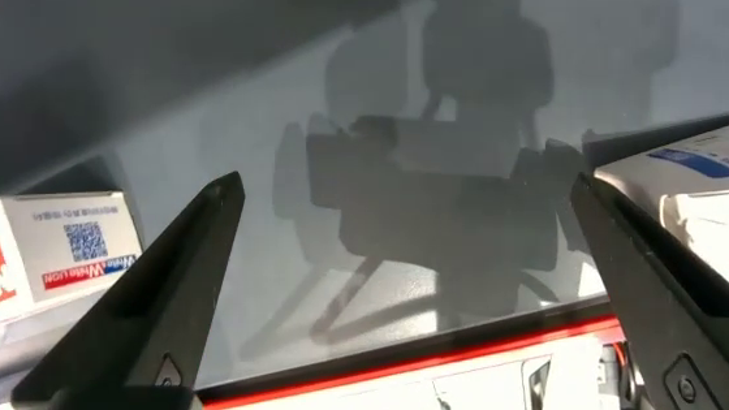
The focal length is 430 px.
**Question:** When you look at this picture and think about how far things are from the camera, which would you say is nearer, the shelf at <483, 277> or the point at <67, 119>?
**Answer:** The shelf at <483, 277>.

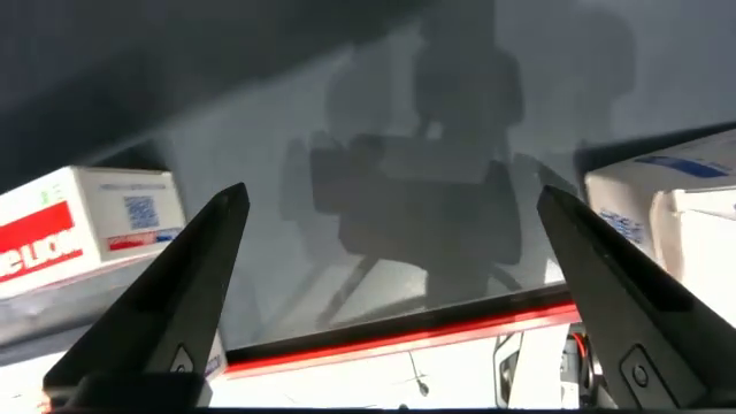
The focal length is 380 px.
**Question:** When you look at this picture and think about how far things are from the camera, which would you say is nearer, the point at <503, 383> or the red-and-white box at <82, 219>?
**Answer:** The red-and-white box at <82, 219>.

